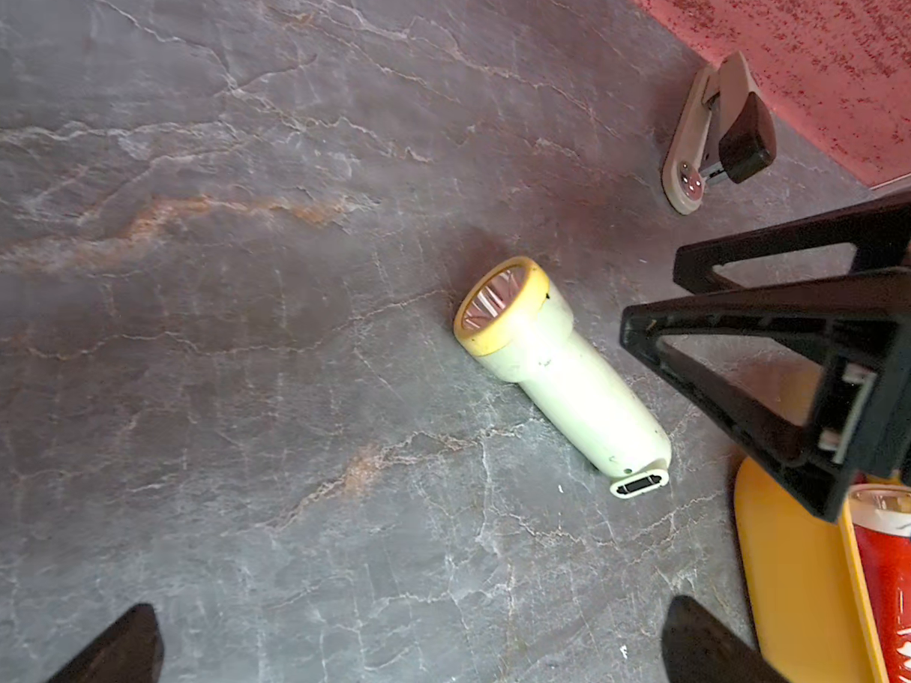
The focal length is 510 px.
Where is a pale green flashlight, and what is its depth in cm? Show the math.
Pixel: (564, 375)
Endpoints: (480, 280), (651, 489)
Size in pixels = sqrt((651 - 480)**2 + (489 - 280)**2) = 270 px
Real size ~ 12.3 cm
Distance = focal length * real size / size in pixels = 510 * 12.3 / 270 = 23.2 cm
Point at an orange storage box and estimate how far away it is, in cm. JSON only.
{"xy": [788, 592], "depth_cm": 27.9}
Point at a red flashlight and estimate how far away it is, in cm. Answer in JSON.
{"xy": [901, 624], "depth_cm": 27.0}
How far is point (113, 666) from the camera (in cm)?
8.1
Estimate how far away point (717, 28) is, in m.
0.455
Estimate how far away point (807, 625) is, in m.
0.270
